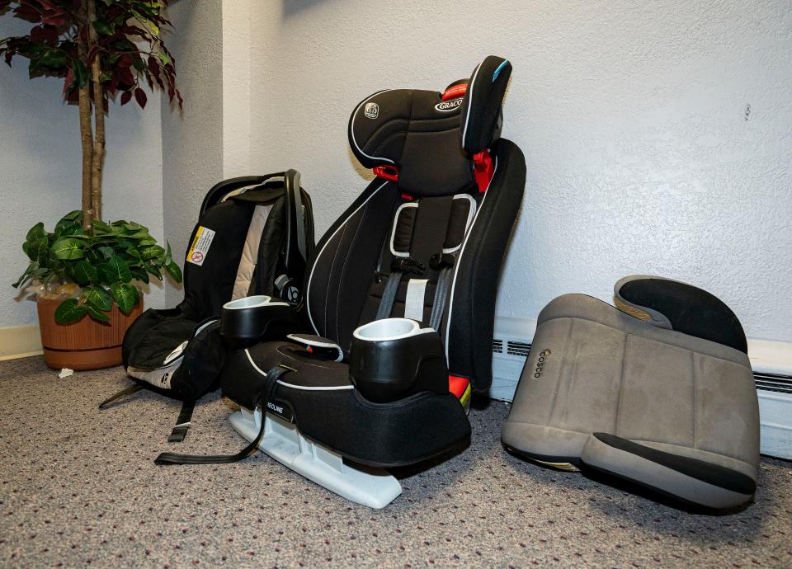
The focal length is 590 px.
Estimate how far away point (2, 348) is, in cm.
148.1
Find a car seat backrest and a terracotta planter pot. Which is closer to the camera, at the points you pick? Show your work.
Car seat backrest: at (420, 212), depth ≈ 105.7 cm
Terracotta planter pot: at (83, 338), depth ≈ 134.2 cm
Compare the depths: 105.7 < 134.2
Closer to the camera: car seat backrest
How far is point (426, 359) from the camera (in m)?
0.79
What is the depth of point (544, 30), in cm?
113.2
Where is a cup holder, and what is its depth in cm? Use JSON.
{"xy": [397, 360], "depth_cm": 75.1}
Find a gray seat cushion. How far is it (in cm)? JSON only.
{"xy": [638, 403], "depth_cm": 88.7}
